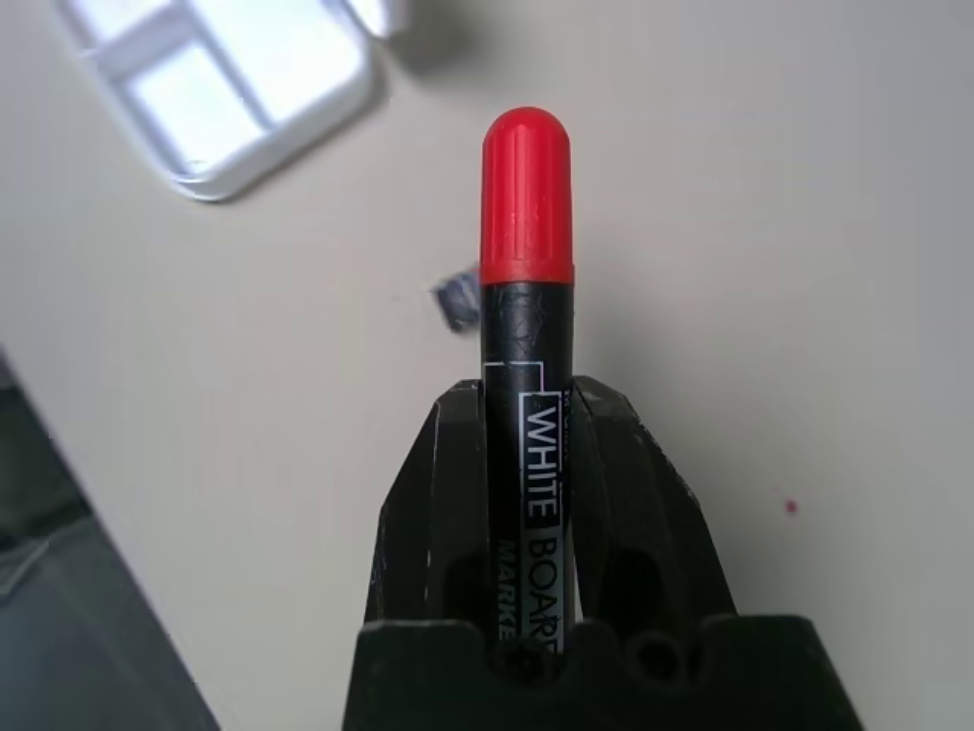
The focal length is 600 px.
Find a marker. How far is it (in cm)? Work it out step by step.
Pixel: (528, 198)
Edge pixels: (483, 379), (571, 379)
Span in pixels = 571 - 483 = 88 px
Real span: about 1.6 cm
Depth = focal length * real span / span in pixels = 600 * 1.6 / 88 = 10.9 cm
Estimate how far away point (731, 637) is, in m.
0.06
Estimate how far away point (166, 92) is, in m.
0.22
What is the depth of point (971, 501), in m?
0.21
